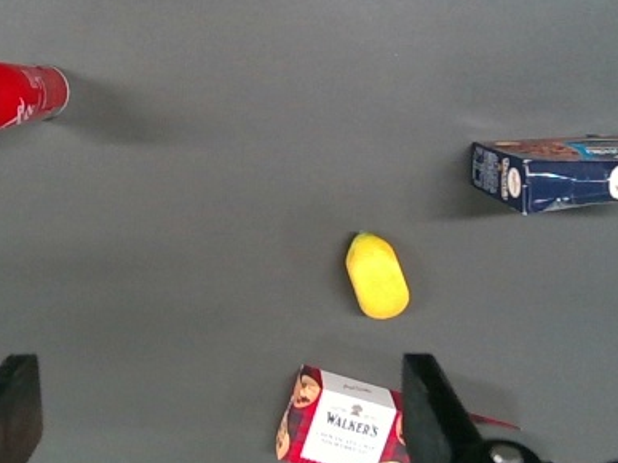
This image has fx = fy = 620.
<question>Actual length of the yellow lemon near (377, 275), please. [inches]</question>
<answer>About 3.1 in.</answer>
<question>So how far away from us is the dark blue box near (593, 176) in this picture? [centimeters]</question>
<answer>44.4 cm.</answer>
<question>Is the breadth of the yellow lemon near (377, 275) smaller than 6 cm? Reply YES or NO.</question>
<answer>YES</answer>
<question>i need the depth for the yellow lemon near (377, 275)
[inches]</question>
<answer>It's about 21.4 in away.</answer>
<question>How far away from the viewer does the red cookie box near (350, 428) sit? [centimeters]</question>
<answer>Depth: 56.9 cm.</answer>
